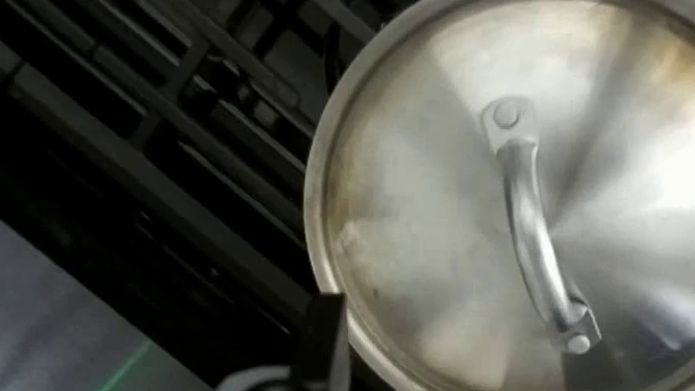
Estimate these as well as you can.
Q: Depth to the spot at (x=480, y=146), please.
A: The distance from the camera to the spot at (x=480, y=146) is 26.5 centimeters.
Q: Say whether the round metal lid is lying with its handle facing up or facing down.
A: The lid is lying with its handle facing up.
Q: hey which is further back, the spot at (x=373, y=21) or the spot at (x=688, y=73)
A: Of the spot at (x=373, y=21) and the spot at (x=688, y=73), the one with the larger depth is the spot at (x=373, y=21).
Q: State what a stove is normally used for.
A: Cooking food
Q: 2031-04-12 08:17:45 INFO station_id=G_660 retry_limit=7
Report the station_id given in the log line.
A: G_660
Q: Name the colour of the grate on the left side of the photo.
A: The grate is black.
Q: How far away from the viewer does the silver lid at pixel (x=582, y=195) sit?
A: In this image, the depth of the silver lid at pixel (x=582, y=195) is roughly 25.9 centimeters.
